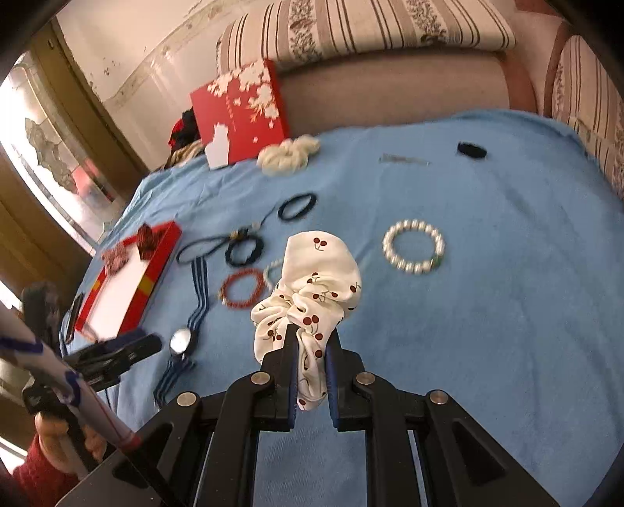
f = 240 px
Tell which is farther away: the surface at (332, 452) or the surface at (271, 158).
Probably the surface at (271, 158).
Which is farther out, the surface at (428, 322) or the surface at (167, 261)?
The surface at (167, 261) is more distant.
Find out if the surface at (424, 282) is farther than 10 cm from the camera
yes
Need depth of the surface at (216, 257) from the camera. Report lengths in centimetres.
33.0 cm, roughly.
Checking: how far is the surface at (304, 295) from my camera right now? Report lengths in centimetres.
The surface at (304, 295) sits about 12.2 cm away.
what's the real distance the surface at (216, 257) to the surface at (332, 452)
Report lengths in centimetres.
It's about 28.7 cm.
